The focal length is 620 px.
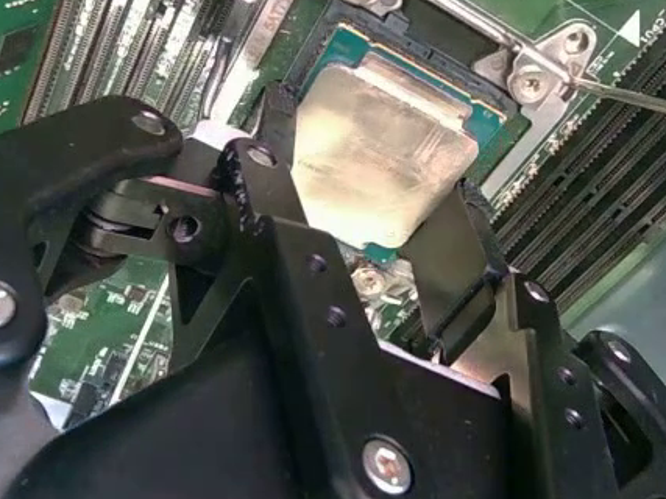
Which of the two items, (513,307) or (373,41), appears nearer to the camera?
(513,307)

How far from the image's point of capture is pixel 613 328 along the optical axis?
0.184m

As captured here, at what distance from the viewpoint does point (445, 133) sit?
0.139 m

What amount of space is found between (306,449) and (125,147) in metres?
0.056

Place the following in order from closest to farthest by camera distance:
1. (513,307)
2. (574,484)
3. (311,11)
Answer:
(574,484) < (513,307) < (311,11)

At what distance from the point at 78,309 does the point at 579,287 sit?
0.500ft

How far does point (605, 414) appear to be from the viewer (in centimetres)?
10.8

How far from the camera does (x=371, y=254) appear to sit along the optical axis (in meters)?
0.164

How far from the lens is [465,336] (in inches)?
4.85

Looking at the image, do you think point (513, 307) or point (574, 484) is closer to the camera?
point (574, 484)

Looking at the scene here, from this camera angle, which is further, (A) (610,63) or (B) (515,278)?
(A) (610,63)

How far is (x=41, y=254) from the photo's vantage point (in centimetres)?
8.3

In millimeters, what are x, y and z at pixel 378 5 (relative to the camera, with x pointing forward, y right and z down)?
(132, 10, -53)

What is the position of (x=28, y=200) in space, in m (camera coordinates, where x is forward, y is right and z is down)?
(0.076, -0.038, -0.006)

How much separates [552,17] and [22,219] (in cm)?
11.7

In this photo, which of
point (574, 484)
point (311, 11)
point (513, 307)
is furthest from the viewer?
point (311, 11)

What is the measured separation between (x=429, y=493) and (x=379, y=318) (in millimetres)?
130

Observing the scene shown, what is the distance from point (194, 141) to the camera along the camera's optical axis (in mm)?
118

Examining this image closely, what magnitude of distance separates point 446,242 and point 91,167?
8.3 cm

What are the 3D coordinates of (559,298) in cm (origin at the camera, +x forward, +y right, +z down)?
(18.7, 6.8, 1.4)

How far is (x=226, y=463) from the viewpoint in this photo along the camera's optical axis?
0.206 ft

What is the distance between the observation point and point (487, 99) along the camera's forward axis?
0.473ft
